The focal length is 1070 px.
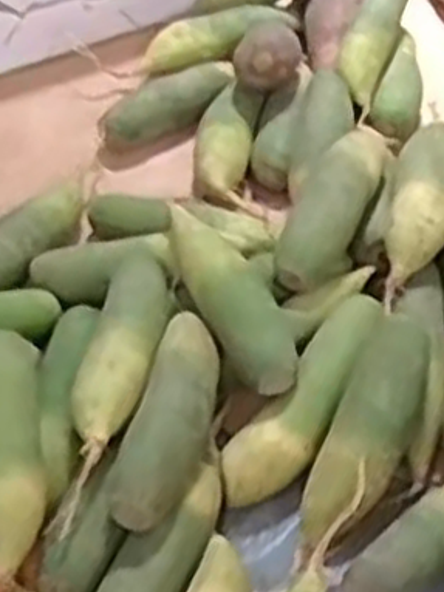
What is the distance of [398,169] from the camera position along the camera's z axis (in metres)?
0.991

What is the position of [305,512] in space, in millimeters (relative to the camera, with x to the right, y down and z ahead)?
(64, 167, 811)

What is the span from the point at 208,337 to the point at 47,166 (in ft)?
1.466

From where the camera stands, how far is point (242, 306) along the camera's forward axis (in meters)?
0.843

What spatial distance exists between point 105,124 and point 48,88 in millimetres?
106

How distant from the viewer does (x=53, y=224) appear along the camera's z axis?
1004 millimetres

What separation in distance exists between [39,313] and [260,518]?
27.3 centimetres

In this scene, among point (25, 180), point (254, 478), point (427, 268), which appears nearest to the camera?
point (254, 478)

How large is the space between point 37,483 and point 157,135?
0.515 m

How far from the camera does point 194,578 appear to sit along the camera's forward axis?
29.37 inches

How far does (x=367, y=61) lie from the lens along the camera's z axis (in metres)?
1.112

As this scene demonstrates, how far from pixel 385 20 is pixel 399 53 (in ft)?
0.123

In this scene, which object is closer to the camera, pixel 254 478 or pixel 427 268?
pixel 254 478

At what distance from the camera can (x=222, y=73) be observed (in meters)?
1.191

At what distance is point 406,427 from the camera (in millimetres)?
818

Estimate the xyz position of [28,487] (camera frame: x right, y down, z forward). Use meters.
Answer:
(-0.134, 0.133, 0.734)

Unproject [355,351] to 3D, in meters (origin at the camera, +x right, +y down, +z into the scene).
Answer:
(0.109, 0.046, 0.875)

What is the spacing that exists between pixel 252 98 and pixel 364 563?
0.570 m

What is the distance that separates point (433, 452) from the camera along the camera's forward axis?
2.810ft

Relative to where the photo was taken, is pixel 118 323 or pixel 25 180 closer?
pixel 118 323

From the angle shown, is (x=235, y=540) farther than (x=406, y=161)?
No

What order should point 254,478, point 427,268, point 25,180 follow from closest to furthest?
point 254,478
point 427,268
point 25,180

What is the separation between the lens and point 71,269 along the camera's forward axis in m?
0.975
